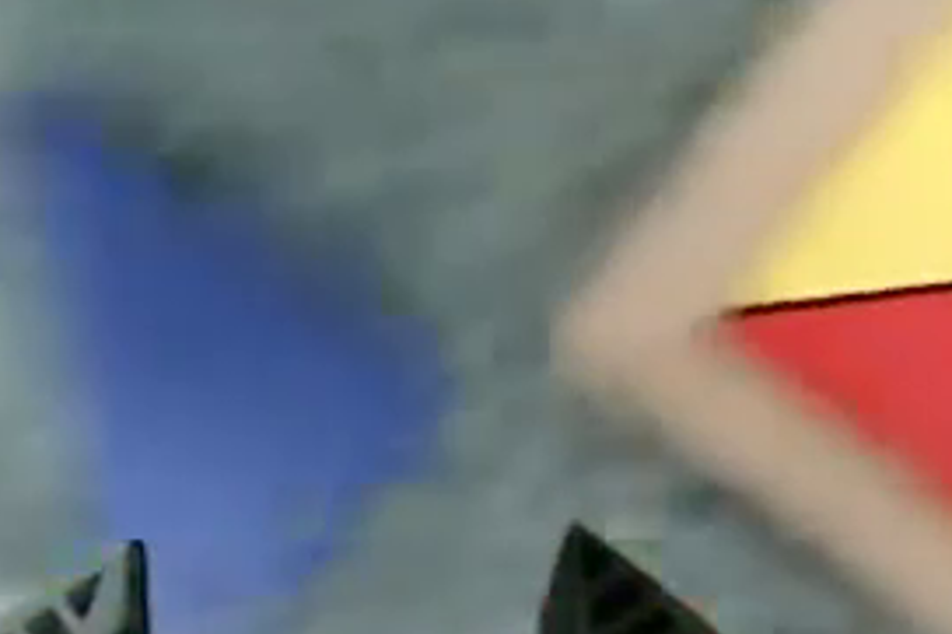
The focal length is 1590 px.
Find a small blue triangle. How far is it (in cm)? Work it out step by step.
Location: (243, 387)
Edges: (70, 381), (377, 308)
Size in pixels = √((377 − 70)² + (381 − 308)²) = 316 px
Real size ≈ 3.1 cm
Distance from the camera = focal length × real size ÷ size in pixels = 1590 × 3.1 ÷ 316 = 15.6 cm
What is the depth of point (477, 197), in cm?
14.9
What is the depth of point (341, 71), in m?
0.149
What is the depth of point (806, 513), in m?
0.147
